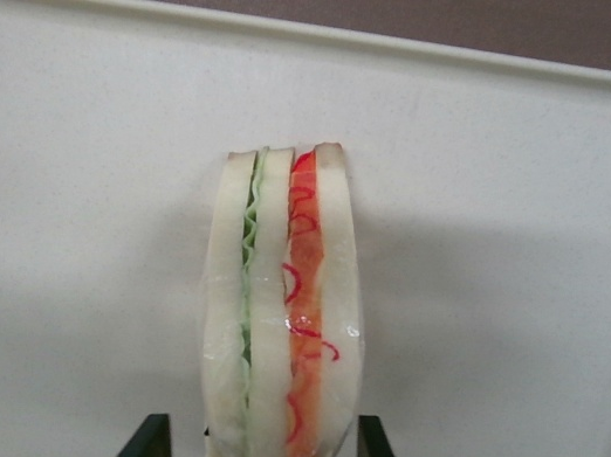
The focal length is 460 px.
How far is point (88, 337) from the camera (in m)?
0.208
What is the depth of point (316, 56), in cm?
17.3
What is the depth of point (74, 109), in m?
0.179
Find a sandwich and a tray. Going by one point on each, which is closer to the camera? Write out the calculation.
Sandwich: at (280, 339), depth: about 13.3 cm
Tray: at (63, 234), depth: about 19.4 cm
Comparison: 13.3 < 19.4
Closer: sandwich
